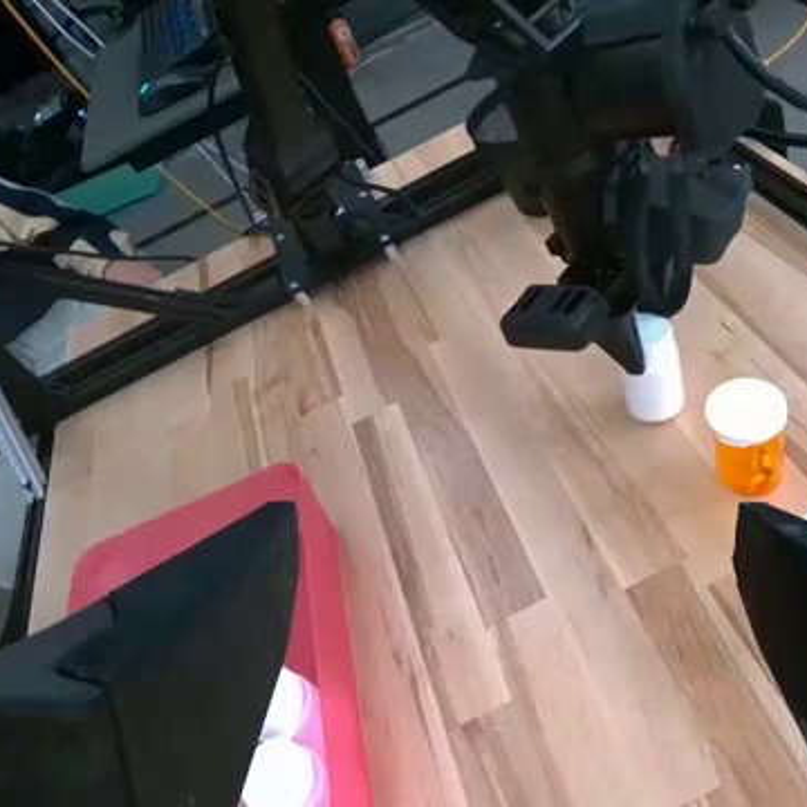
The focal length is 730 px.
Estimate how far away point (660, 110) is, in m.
0.320
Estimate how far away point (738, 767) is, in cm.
36.2
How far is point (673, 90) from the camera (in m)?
0.311
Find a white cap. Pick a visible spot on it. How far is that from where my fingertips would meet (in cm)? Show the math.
Where the fingertips would meet: pixel (528, 528), depth: about 10.9 cm
White cap: pixel (747, 411), depth: about 41.8 cm
Forward = object depth - fingertip depth = 41.8 - 10.9 = 30.9 cm
Right of the fingertips: about 15.6 cm
Down from the fingertips: about -1.4 cm
Total distance = sqrt(forward^2 + right^2 + down^2) = sqrt(30.9^2 + 15.6^2 + (-1.4)^2) = 34.6 cm
